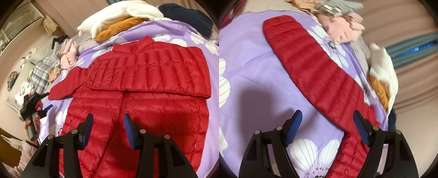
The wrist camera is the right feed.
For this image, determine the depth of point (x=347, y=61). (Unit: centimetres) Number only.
41.4

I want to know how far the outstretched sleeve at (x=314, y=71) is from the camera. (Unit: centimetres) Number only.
18.9

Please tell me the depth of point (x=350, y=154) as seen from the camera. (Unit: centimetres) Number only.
18.6

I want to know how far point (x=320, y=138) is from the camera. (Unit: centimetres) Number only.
16.7

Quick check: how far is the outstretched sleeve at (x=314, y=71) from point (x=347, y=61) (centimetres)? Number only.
27.8

